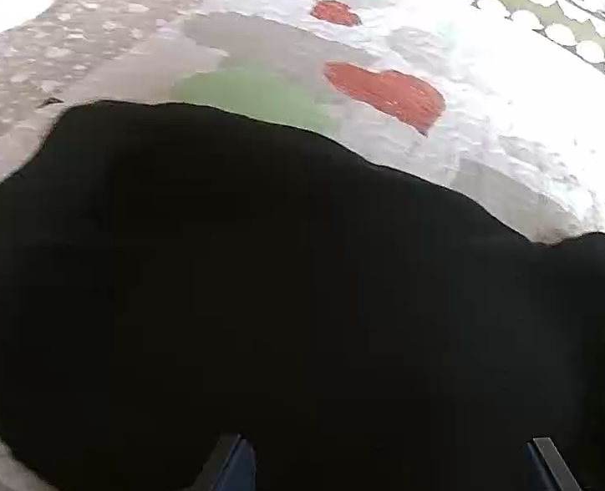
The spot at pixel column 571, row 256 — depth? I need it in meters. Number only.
0.225

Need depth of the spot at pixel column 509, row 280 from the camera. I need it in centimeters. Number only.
20.3

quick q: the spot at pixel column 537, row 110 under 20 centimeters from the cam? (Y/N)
N

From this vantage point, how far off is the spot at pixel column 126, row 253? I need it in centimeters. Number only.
16.4

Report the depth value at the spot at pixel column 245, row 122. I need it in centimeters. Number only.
21.0

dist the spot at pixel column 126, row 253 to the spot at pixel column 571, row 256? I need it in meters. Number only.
0.197

